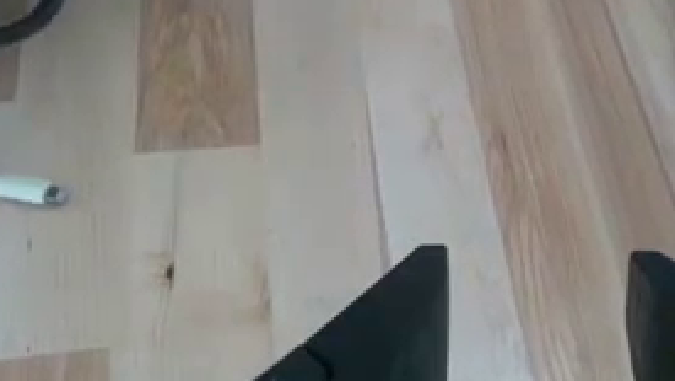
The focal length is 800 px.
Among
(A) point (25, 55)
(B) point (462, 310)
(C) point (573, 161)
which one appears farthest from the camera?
(A) point (25, 55)

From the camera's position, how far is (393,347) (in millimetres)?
75

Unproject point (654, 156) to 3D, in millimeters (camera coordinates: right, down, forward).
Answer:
(133, -14, 319)

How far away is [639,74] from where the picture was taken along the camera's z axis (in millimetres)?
339

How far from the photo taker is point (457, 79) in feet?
1.115

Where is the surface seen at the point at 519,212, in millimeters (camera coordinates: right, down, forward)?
(72, 9, 308)

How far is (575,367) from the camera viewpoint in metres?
0.278

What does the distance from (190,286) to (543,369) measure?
0.424 feet

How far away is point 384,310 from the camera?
84mm

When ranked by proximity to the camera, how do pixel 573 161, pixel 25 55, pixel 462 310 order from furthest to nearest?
pixel 25 55 > pixel 573 161 > pixel 462 310

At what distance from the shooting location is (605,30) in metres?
0.352

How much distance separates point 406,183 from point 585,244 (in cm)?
7.4

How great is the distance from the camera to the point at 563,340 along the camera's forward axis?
28.3cm

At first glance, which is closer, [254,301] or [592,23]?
[254,301]

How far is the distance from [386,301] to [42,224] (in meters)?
0.251

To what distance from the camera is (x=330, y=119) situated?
331 millimetres

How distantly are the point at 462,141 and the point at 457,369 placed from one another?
0.094 m

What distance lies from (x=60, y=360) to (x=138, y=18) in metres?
0.148

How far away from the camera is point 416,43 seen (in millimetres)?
350

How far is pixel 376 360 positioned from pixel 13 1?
13.24 inches

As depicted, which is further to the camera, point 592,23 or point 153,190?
point 592,23

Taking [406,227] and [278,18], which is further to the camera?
[278,18]

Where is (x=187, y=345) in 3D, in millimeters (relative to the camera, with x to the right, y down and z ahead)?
(-49, 53, 288)
